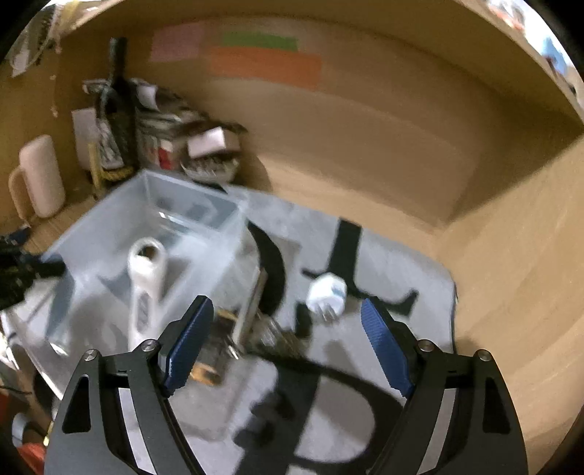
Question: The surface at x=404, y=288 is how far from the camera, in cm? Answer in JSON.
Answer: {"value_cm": 29.7}

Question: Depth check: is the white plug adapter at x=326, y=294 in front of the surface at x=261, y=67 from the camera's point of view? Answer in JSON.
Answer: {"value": true}

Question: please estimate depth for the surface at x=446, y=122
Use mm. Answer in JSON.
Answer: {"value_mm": 263}

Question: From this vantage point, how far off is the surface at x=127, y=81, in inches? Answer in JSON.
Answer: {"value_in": 8.4}

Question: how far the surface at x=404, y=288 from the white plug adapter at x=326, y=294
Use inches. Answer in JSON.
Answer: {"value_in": 6.0}

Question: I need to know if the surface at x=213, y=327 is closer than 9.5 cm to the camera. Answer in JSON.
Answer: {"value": false}

